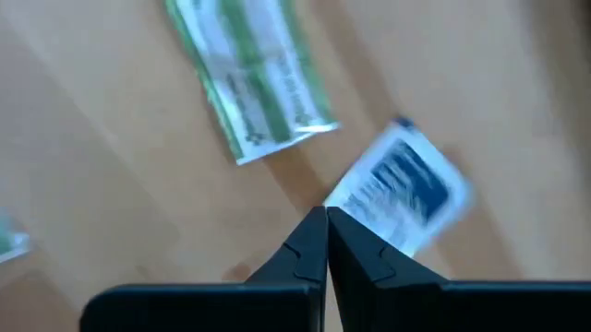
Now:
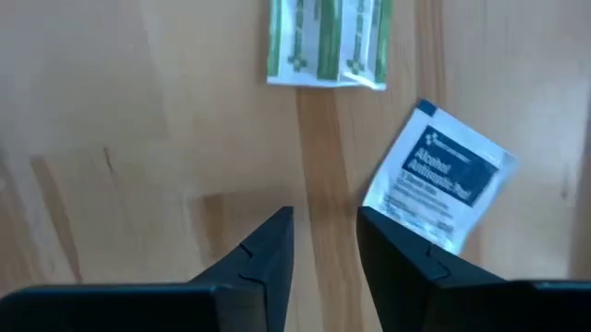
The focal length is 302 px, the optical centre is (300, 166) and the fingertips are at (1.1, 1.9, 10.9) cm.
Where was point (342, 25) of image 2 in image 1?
[276, 94]
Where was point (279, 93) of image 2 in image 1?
[251, 167]
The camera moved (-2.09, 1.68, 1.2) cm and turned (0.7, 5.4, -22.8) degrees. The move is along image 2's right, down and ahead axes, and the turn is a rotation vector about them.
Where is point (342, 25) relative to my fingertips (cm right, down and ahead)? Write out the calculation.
In image 1: (276, 94)
Lens distortion: small
Without the rotation = (276, 94) rotated by (-0.7, -5.4, 22.8) degrees = (277, 88)
Shift in x = 277 - 342 = -65 px
Pixels from centre = 277 - 300 = -23 px
Depth = (focal length * move right - pixels from centre * move ahead) / shift = (302 * (-2.09) - (-23) * 1.2) / (-65) = (-631.18 - (-27.6)) / (-65) = -603.58 / (-65) = 9.3 cm
Right of the camera = (x - centre x) * depth / focal length = (342 - 300) * 9.3 / 302 = 1.3 cm
Down from the camera = (y - centre y) * depth / focal length = (25 - 166) * 9.3 / 302 = -4.3 cm
Offset = (right, down, depth) - fingertips = (1.3, -4.3, 9.3) - (1.1, 1.9, 10.9) = (0.2, -6.2, -1.6) cm
Between the fingers? no
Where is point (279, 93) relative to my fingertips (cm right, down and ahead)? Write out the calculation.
In image 1: (251, 167)
Lens distortion: small
Without the rotation = (251, 167) rotated by (-0.7, -5.4, 22.8) degrees = (225, 146)
Shift in x = 225 - 279 = -54 px
Pixels from centre = 225 - 300 = -75 px
Depth = (focal length * move right - pixels from centre * move ahead) / shift = (302 * (-2.09) - (-75) * 1.2) / (-54) = (-631.18 - (-90)) / (-54) = -541.18 / (-54) = 10.0 cm
Right of the camera = (x - centre x) * depth / focal length = (279 - 300) * 10.0 / 302 = -0.7 cm
Down from the camera = (y - centre y) * depth / focal length = (93 - 166) * 10.0 / 302 = -2.4 cm
Offset = (right, down, depth) - fingertips = (-0.7, -2.4, 10.0) - (1.1, 1.9, 10.9) = (-1.8, -4.3, -0.9) cm
Between the fingers? no
